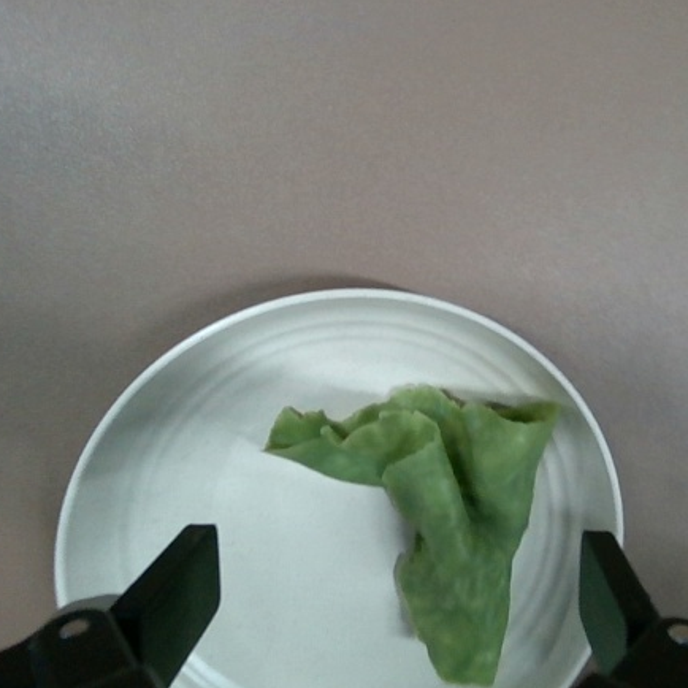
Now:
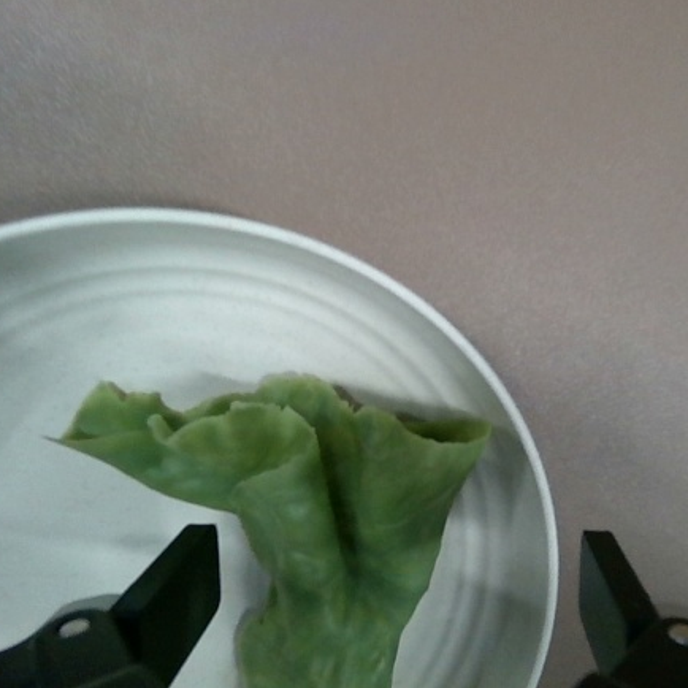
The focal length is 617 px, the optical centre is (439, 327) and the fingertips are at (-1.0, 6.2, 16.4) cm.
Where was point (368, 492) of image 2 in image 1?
[478, 462]
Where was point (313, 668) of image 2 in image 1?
[456, 586]
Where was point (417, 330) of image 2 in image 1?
[497, 344]
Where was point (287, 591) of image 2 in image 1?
[432, 537]
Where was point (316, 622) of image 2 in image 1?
[454, 555]
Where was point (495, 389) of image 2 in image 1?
[559, 380]
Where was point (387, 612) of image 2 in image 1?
[501, 545]
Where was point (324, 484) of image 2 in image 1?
[447, 460]
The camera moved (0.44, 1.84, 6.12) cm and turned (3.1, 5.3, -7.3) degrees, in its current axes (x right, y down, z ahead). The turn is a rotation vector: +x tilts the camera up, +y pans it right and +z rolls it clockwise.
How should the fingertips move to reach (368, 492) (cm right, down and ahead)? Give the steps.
Match in image 1: (478, 462)
Lens distortion: small
Without the rotation = (478, 462) rotated by (-3.1, -5.3, 7.3) degrees = (401, 498)
Shift in x = 401 - 368 = 33 px
Pixels from centre = 401 - 439 = -38 px
Depth = (focal length · move right - pixels from centre · move ahead) / shift = (617 · 0.44 - (-38) · 6.12) / 33 = (271.48 - (-232.56)) / 33 = 504.04 / 33 = 15.3 cm
Right of the camera = (x - centre x) · depth / focal length = (368 - 439) · 15.3 / 617 = -1.8 cm
Down from the camera = (y - centre y) · depth / focal length = (492 - 327) · 15.3 / 617 = 4.1 cm
Offset = (right, down, depth) - fingertips = (-1.8, 4.1, 15.3) - (-1.0, 6.2, 16.4) = (-0.8, -2.1, -1.1) cm
Is that point where the fingertips would close? no
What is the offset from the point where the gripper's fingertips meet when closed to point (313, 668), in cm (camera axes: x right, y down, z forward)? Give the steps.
Match in image 1: (456, 586)
Lens distortion: small
Without the rotation = (456, 586) rotated by (-3.1, -5.3, 7.3) degrees = (362, 624)
Shift in x = 362 - 313 = 49 px
Pixels from centre = 362 - 439 = -77 px
Depth = (focal length · move right - pixels from centre · move ahead) / shift = (617 · 0.44 - (-77) · 6.12) / 49 = (271.48 - (-471.24)) / 49 = 742.72 / 49 = 15.2 cm
Right of the camera = (x - centre x) · depth / focal length = (313 - 439) · 15.2 / 617 = -3.1 cm
Down from the camera = (y - centre y) · depth / focal length = (668 - 327) · 15.2 / 617 = 8.4 cm
Offset = (right, down, depth) - fingertips = (-3.1, 8.4, 15.2) - (-1.0, 6.2, 16.4) = (-2.1, 2.2, -1.2) cm
Is that point where the fingertips would close? no
